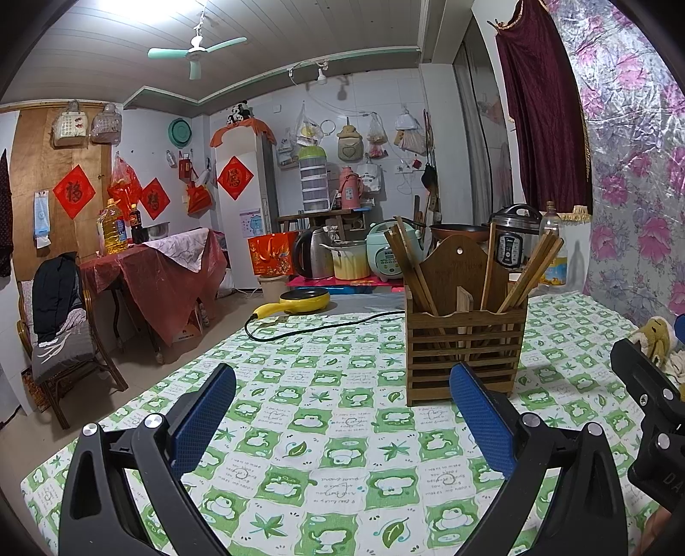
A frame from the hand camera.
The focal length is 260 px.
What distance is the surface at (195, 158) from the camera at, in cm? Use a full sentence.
The surface at (195, 158) has a depth from the camera of 243.1 cm.
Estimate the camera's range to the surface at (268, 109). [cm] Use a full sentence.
Along the camera's viewing axis, the surface at (268, 109) is 224.9 cm out.
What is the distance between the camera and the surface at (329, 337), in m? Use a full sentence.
In camera coordinates, the surface at (329, 337) has a depth of 0.529 m.
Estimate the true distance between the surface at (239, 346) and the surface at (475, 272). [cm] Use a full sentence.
The surface at (239, 346) and the surface at (475, 272) are 44.9 cm apart.
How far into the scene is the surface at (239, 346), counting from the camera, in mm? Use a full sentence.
Relative to the camera, the surface at (239, 346) sits at a depth of 499 mm.
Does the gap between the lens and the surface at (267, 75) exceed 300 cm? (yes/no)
No.
